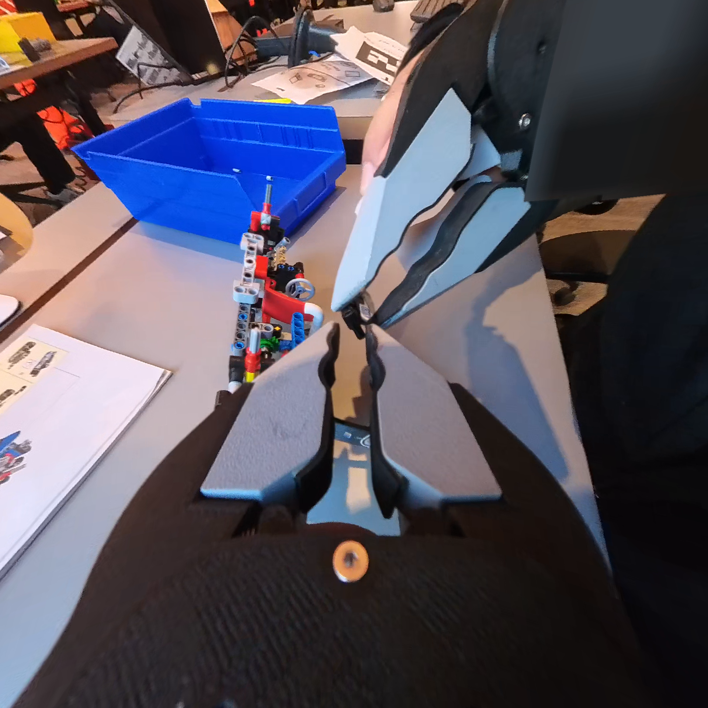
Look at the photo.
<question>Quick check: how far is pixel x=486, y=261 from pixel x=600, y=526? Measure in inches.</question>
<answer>7.3</answer>
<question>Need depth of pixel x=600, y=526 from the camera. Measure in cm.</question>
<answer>19.1</answer>
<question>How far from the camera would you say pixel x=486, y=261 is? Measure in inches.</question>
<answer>6.1</answer>
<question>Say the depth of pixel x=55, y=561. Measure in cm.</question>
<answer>20.3</answer>
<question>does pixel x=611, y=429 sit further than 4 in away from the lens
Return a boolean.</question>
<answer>True</answer>
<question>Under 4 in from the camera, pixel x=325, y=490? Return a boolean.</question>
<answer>True</answer>
